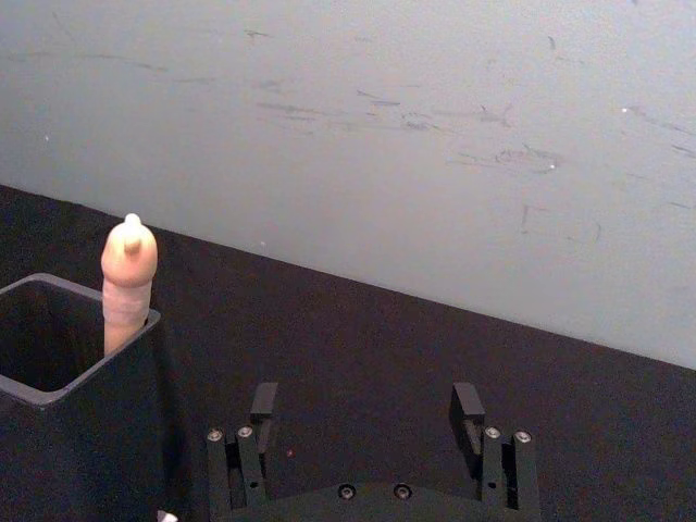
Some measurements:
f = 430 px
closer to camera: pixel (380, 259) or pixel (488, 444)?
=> pixel (488, 444)
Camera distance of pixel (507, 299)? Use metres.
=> 0.419
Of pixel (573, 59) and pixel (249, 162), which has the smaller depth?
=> pixel (573, 59)
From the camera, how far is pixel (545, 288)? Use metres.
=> 0.403
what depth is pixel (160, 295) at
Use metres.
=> 0.384
